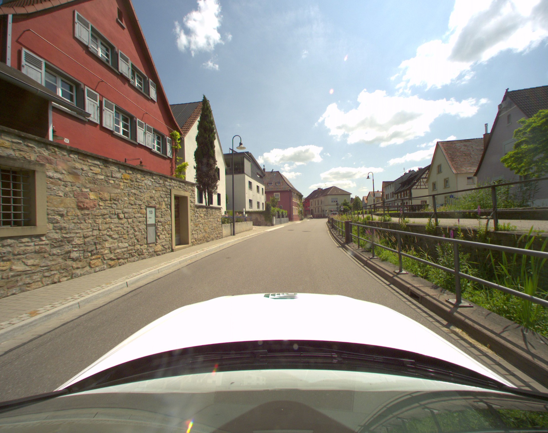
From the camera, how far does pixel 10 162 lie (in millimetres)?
3615

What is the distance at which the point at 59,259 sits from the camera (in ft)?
14.2

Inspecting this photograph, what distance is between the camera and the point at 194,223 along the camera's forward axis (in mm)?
9656

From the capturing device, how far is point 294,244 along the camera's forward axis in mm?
10367

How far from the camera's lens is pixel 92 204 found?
5.04 meters

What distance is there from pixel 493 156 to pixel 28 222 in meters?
30.0

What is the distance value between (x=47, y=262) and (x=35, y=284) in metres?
0.42

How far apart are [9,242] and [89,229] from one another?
1364 mm

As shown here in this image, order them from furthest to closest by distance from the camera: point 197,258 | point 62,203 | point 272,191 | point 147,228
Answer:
point 272,191 → point 197,258 → point 147,228 → point 62,203

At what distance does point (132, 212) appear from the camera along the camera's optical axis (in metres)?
6.19

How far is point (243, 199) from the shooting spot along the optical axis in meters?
30.1

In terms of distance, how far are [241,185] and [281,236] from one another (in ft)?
58.4

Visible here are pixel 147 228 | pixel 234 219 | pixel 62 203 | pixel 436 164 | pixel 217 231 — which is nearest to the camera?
pixel 62 203

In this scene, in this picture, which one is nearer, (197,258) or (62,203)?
(62,203)

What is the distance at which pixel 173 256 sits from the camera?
7.04 m

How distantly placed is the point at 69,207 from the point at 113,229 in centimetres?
118

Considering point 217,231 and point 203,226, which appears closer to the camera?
point 203,226

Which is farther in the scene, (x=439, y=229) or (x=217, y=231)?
(x=217, y=231)

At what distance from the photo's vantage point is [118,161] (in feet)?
18.7

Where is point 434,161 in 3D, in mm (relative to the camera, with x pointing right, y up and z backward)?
(27566, 9375, -36173)

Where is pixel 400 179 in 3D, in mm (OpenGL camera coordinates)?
(35137, 10189, -58819)

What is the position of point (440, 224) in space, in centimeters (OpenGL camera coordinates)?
(502, -29, -632)

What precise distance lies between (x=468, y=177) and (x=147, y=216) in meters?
40.2
